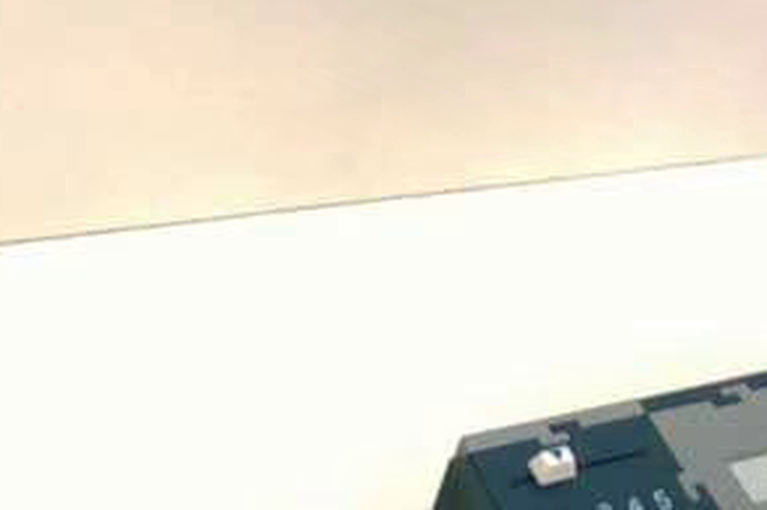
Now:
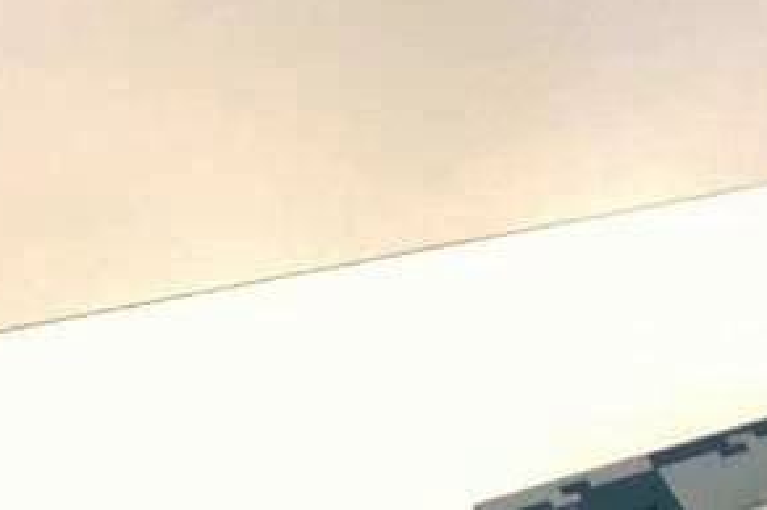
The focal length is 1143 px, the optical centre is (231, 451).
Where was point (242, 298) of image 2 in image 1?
[232, 235]
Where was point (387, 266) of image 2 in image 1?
[380, 213]
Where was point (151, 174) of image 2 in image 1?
[145, 95]
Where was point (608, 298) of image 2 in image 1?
[602, 258]
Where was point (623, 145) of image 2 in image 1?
[626, 104]
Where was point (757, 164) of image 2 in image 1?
[758, 136]
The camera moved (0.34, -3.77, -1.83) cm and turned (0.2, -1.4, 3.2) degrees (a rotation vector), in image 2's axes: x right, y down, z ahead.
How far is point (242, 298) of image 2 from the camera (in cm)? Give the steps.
Match in image 1: (232, 235)
Lens distortion: small
Corrected for the turn = (232, 235) rotated by (-0.2, 1.4, -3.2) degrees = (248, 239)
Disparity in y = 239 − 298 = -59 px
Pixels from centre = 239 − 451 = -212 px
Depth = (focal length × move down − pixels from centre × move ahead) / disparity = (1143 × (-3.77) − (-212) × (-1.83)) / (-59) = (-4309.11 − 387.96) / (-59) = -4697.07 / (-59) = 79.6 cm
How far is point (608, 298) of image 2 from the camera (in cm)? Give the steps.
Match in image 1: (602, 258)
Lens distortion: small
Corrected for the turn = (602, 258) rotated by (-0.2, 1.4, -3.2) degrees = (621, 239)
Disparity in y = 239 − 298 = -59 px
Pixels from centre = 239 − 451 = -212 px
Depth = (focal length × move down − pixels from centre × move ahead) / disparity = (1143 × (-3.77) − (-212) × (-1.83)) / (-59) = (-4309.11 − 387.96) / (-59) = -4697.07 / (-59) = 79.6 cm
